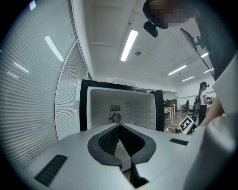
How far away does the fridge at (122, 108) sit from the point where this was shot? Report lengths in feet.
1.5 feet or so.
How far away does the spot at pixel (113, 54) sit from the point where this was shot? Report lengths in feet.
7.1 feet or so.
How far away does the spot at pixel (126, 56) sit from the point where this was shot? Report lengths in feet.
5.8 feet or so.
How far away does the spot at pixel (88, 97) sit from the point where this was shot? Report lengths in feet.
0.5 feet or so.
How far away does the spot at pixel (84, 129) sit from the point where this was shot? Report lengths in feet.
0.5 feet or so.
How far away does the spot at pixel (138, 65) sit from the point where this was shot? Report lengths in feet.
9.5 feet or so.
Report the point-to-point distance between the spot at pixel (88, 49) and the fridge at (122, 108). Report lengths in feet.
They're about 6.6 feet apart.
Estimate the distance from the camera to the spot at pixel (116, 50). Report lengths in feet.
It's 6.5 feet away.
